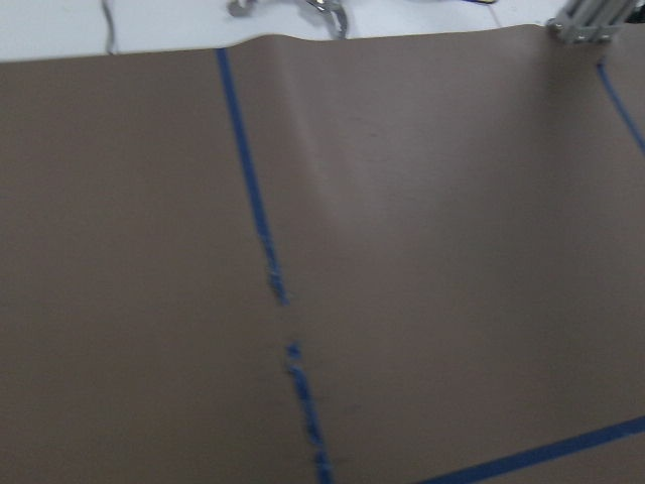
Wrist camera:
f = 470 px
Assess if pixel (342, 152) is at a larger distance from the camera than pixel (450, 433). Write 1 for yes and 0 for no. 1
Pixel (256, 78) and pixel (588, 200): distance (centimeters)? about 32.8 cm
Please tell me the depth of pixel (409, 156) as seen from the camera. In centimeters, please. about 41.7 cm
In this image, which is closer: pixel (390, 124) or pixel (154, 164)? pixel (154, 164)
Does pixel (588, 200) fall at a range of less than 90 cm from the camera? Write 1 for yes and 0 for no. 1
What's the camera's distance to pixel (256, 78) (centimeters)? about 41.0 cm
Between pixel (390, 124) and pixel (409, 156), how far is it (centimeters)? about 3.6 cm
